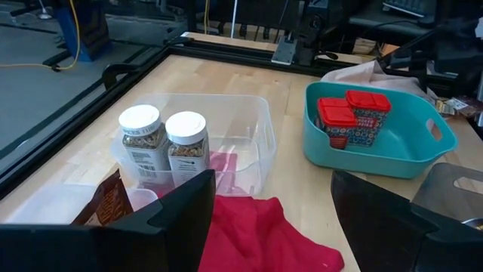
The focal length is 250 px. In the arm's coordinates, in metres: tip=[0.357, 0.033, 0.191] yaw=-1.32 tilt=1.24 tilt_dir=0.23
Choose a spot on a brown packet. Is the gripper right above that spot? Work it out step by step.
Brown packet: pixel (108, 207)
Going straight down, the gripper lands: below the image
Offset right in the image ≈ -0.121 m
Offset up in the image ≈ 0.051 m
Image right, in the arm's axes = (cos(yaw), sin(yaw)) = (cos(-1.32), sin(-1.32)) = (0.248, -0.969)
Image up, in the arm's axes = (-sin(yaw), cos(yaw)) = (0.969, 0.248)
Move = offset right · image right + offset up · image up = -0.121 · (0.248, -0.969) + 0.051 · (0.969, 0.248) = (0.019, 0.130) m
New position = tip + move = (0.357, 0.033) + (0.019, 0.130) = (0.376, 0.163) m
Length of the move = √(0.019² + 0.130²) = 0.131 m
Lined up (within 0.02 m)? 0.131 ≥ 0.02, so no
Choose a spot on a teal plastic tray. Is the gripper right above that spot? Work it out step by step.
Teal plastic tray: pixel (406, 148)
Going straight down, the gripper lands: below the image
Offset right in the image ≈ 0.282 m
Offset up in the image ≈ 0.243 m
Image right, in the arm's axes = (cos(yaw), sin(yaw)) = (cos(-1.32), sin(-1.32)) = (0.248, -0.969)
Image up, in the arm's axes = (-sin(yaw), cos(yaw)) = (0.969, 0.248)
Move = offset right · image right + offset up · image up = 0.282 · (0.248, -0.969) + 0.243 · (0.969, 0.248) = (0.305, -0.213) m
New position = tip + move = (0.357, 0.033) + (0.305, -0.213) = (0.662, -0.180) m
Length of the move = √(0.305² + (-0.213)²) = 0.372 m
Lined up (within 0.02 m)? 0.372 ≥ 0.02, so no
